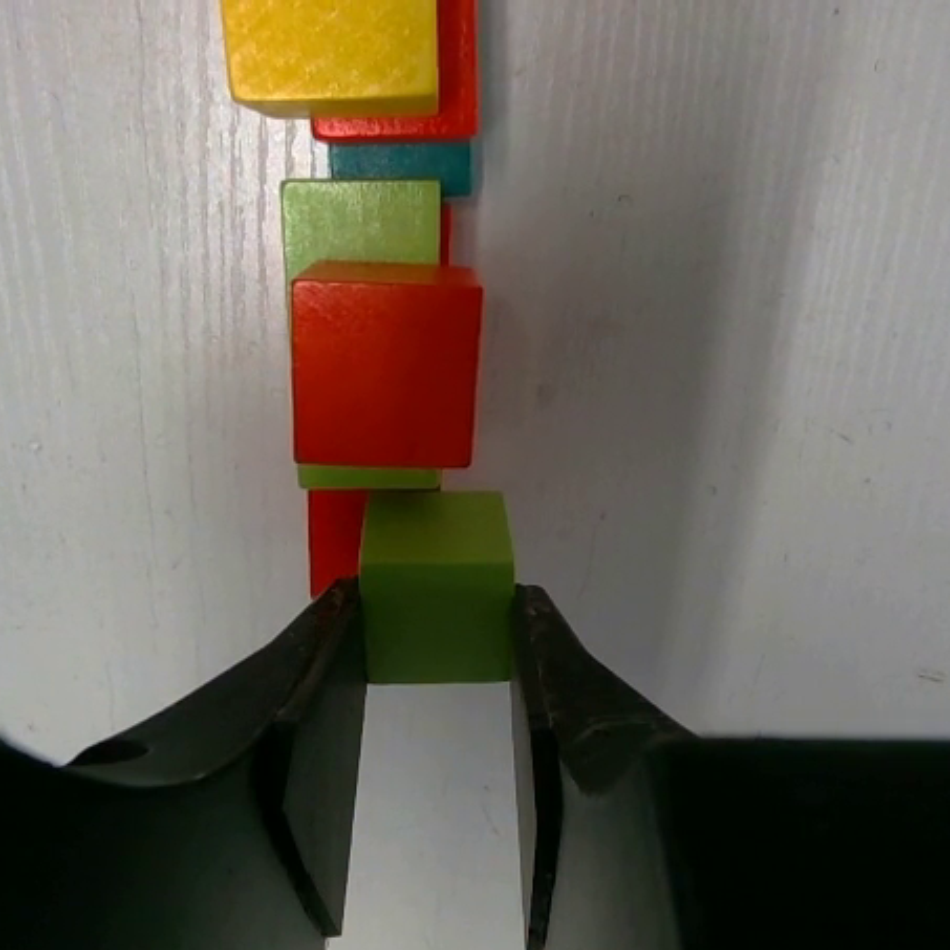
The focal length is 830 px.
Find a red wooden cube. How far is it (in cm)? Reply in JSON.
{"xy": [386, 336], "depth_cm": 10.7}
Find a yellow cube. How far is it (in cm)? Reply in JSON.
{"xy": [303, 57], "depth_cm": 9.4}
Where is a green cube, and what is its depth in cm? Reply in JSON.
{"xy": [437, 556], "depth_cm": 13.4}
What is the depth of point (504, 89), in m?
0.151
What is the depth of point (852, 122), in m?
0.155
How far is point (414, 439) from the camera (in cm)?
11.3
